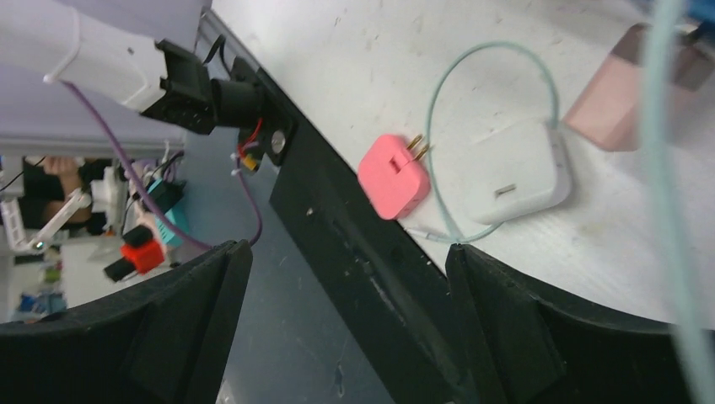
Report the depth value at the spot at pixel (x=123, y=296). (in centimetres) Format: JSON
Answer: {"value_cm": 9}
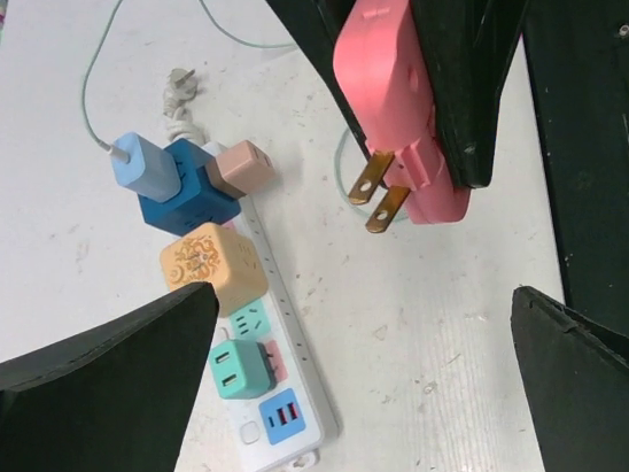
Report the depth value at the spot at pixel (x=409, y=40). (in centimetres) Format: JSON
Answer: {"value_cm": 11}
